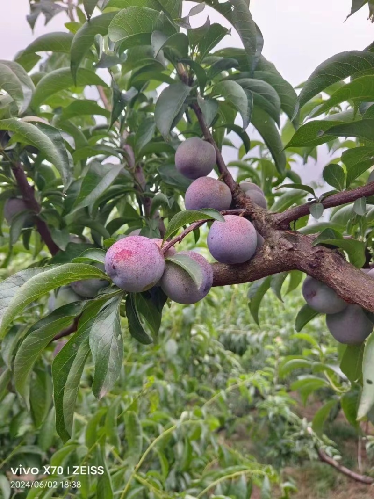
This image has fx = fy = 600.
### What's the camera's distance to the point at 262,216? [cm] No need to be exact. Leave out the unit.
52

### What's the distance to the reddish branch at 34,207 from the camera position? [cm] No need to be exact. Leave out the unit.
63

### Say whether the thin twig at 196,226 is located less than 30 centimetres from the camera that shot this. (Y/N)
N

### I want to know how far the green leaf at 72,370 is from the camera. [cm] No need to be exact. Leave out the unit.
45

### The thin twig at 196,226 to the point at 56,221, how far? [cm] No need to be exact. Leave out the unit.
21

### How far does the point at 141,27 lie from the point of view of this shot? [cm] No need to be exact. Leave out the unit.
50

### Is the separation between the point at 56,221 and the camera under 30 centimetres? (Y/N)
N

